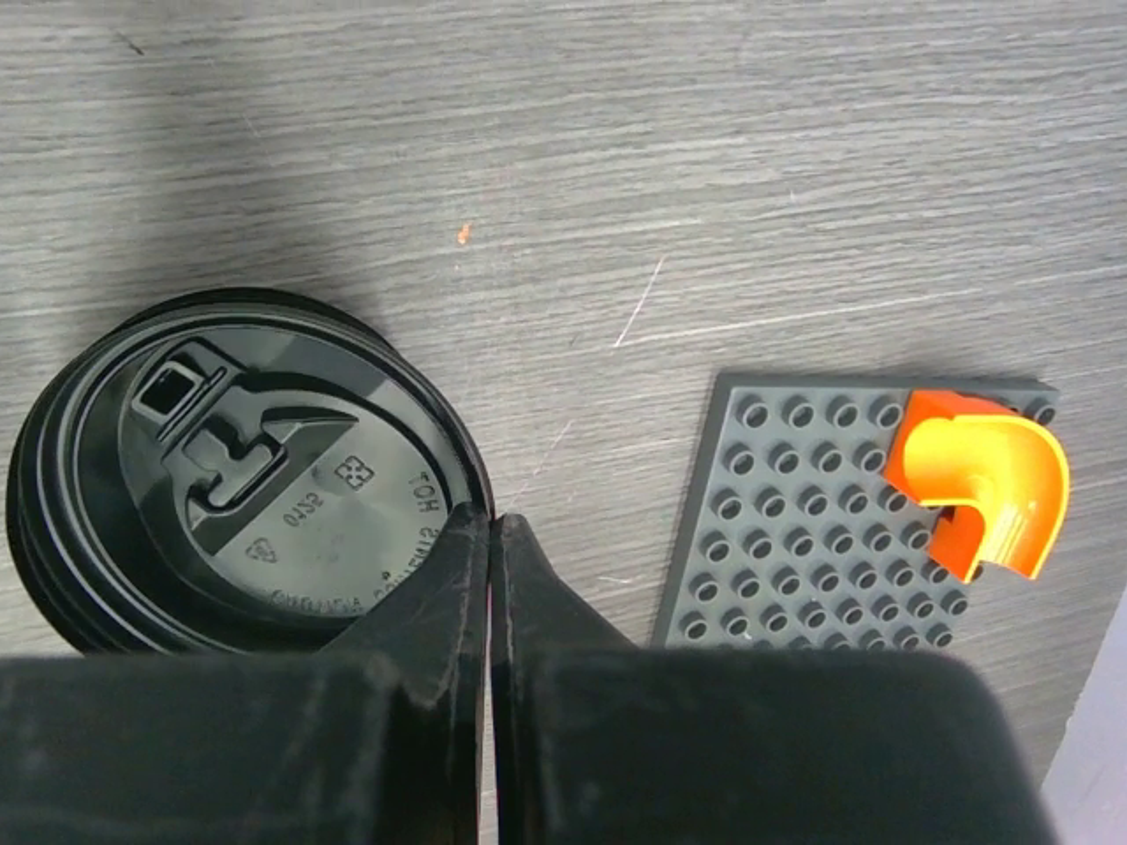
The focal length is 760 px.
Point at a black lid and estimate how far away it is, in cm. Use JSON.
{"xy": [247, 465], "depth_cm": 16.0}
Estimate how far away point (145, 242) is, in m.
0.17
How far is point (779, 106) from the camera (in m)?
0.20
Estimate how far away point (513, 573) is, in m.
0.10
